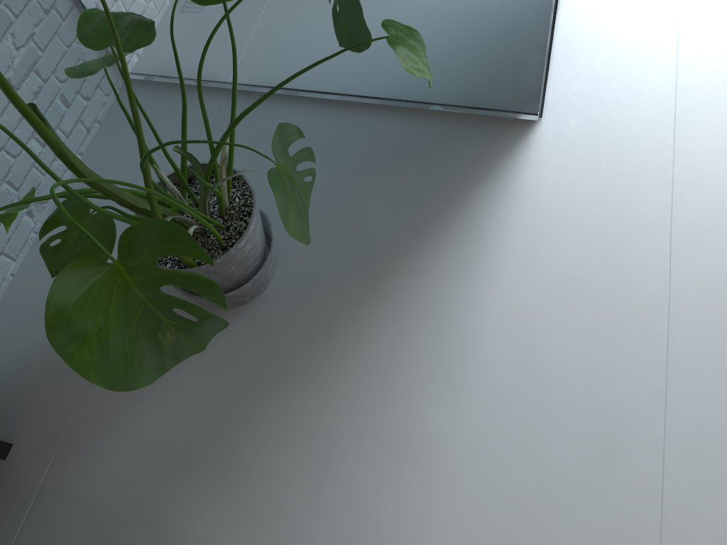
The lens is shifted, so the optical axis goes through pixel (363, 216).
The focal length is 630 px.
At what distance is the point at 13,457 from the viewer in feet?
5.09

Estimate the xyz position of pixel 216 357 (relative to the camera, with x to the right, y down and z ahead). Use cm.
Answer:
(-38, 36, 160)

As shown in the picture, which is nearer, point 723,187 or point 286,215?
point 286,215

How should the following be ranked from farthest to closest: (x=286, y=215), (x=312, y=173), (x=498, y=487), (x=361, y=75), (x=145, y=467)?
(x=361, y=75)
(x=145, y=467)
(x=498, y=487)
(x=312, y=173)
(x=286, y=215)

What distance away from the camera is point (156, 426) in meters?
1.53

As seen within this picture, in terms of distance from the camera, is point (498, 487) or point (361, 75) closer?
point (498, 487)

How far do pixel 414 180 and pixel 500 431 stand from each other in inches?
28.1

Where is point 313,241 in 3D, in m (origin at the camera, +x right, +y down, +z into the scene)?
(-0.14, 0.07, 1.73)

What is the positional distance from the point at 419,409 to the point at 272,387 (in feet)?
1.19

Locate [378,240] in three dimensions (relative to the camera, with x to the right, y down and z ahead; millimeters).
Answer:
(40, 64, 1702)

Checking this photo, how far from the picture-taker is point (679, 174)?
166 centimetres

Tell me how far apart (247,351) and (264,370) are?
72mm

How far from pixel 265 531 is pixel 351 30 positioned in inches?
42.9

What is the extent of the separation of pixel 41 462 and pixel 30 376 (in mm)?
236

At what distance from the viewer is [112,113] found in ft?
6.92

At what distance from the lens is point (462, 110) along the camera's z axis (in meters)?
1.87

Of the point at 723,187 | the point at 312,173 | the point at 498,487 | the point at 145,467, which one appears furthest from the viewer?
the point at 723,187

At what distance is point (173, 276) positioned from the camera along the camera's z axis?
2.78ft

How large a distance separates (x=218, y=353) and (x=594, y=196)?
3.50ft

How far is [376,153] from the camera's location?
6.07 feet

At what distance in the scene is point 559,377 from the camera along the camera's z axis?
4.74 ft

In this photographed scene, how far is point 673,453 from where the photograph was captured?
1329 millimetres

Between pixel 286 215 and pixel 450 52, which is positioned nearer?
pixel 286 215
